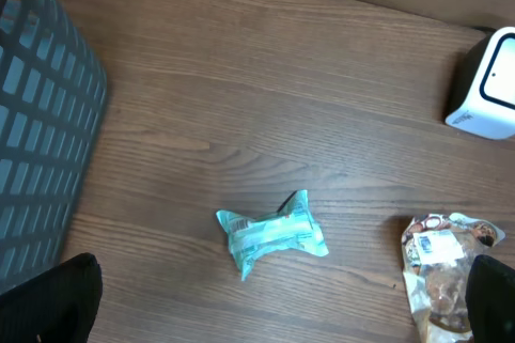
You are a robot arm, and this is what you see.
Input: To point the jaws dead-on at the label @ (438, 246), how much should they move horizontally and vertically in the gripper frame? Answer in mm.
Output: right: 193 mm and down: 216 mm
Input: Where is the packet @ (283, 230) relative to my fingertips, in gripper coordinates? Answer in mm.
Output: right: 4 mm, down: 188 mm and forward: 254 mm
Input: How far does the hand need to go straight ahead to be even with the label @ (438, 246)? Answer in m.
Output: about 0.258 m
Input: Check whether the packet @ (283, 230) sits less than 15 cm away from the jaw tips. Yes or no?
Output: no
